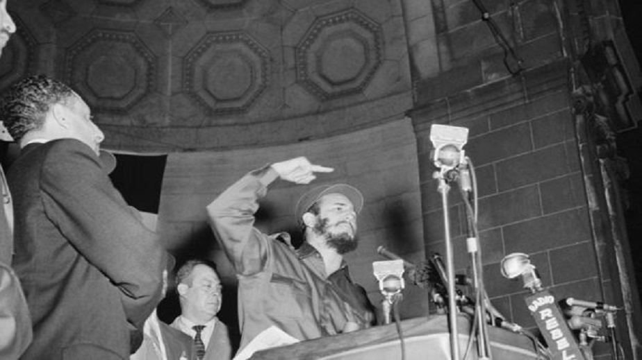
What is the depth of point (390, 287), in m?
4.055
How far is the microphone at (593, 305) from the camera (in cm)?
453.9
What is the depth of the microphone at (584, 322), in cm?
439.1
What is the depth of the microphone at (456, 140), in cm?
343.9
